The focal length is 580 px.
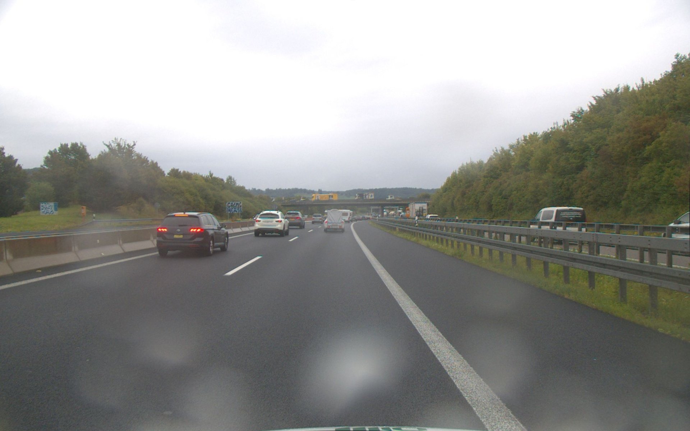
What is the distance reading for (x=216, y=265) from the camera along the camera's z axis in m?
16.8

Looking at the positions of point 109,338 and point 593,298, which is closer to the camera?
point 109,338

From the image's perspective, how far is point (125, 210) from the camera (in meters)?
76.8

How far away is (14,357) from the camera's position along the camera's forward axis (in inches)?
244

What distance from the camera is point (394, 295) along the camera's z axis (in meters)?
11.0

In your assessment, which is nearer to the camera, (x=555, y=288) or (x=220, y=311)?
(x=220, y=311)

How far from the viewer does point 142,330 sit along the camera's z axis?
24.9ft

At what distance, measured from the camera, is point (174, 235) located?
61.2 feet

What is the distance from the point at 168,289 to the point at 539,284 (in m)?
8.01

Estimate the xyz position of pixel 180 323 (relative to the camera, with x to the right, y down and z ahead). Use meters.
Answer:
(-2.39, 1.49, 8.15)

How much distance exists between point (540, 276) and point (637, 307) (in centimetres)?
393

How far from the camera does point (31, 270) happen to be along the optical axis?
14233 millimetres

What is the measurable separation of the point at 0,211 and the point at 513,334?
69.4m

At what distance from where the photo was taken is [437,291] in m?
11.5

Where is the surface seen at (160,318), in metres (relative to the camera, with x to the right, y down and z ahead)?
(-2.77, 1.47, 8.43)

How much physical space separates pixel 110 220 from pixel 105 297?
2446 inches

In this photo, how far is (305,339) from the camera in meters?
7.20

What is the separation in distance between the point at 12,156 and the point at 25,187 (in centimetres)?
362

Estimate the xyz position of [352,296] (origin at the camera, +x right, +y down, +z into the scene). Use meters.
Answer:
(0.04, 1.51, 10.87)

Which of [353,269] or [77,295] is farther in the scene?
[353,269]

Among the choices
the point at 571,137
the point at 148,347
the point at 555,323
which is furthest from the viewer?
the point at 571,137

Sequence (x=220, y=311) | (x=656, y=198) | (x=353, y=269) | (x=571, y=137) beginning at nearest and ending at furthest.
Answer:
1. (x=220, y=311)
2. (x=353, y=269)
3. (x=656, y=198)
4. (x=571, y=137)

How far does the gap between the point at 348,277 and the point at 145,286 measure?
4.61 meters
